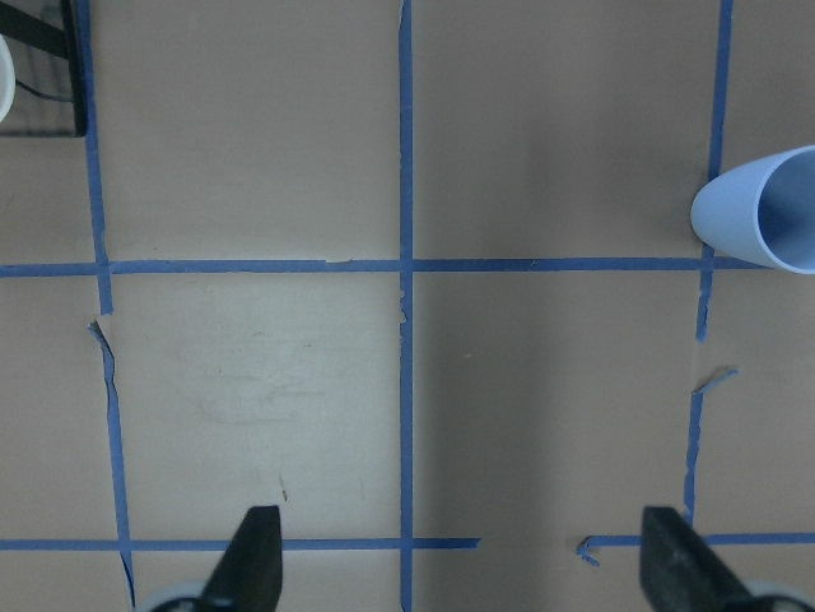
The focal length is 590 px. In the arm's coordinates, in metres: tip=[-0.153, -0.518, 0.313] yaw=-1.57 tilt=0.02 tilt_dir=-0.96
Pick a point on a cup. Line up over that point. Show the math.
Cup: at (754, 213)
Going straight down, the gripper lands at: (422, 340)
Error right in the picture ≈ 0.200 m
Error up in the picture ≈ 0.091 m
Picture right, in the arm's axes = (cos(yaw), sin(yaw)) = (cos(-1.57), sin(-1.57)) = (0.001, -1.000)
Picture up, in the arm's axes = (-sin(yaw), cos(yaw)) = (1.000, 0.001)
Move = error right × picture right + error up × picture up = 0.200 × (0.001, -1.000) + 0.091 × (1.000, 0.001) = (0.091, -0.200) m
Target = tip + move = (-0.153, -0.518) + (0.091, -0.200) = (-0.062, -0.718) m
Length of the move = √(0.091² + (-0.200)²) = 0.220 m
Lined up before moving (within 0.02 m)? 0.220 ≥ 0.02, so no
